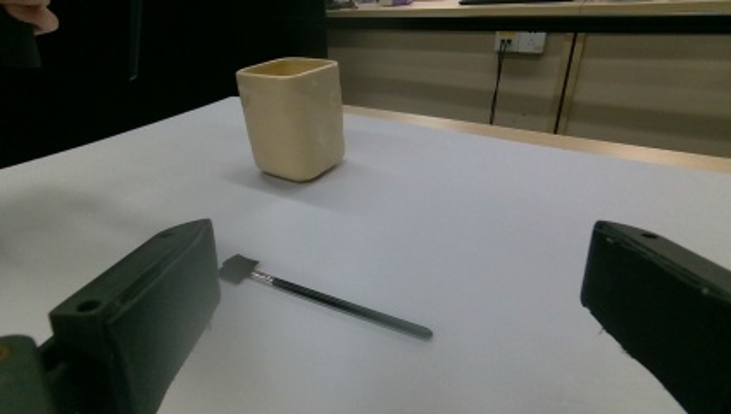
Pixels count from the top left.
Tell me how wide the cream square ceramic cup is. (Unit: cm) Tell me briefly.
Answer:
The physical width of the cream square ceramic cup comes out to 9.6 cm.
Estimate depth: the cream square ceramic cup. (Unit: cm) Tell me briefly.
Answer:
In camera coordinates, the cream square ceramic cup has a depth of 34.2 cm.
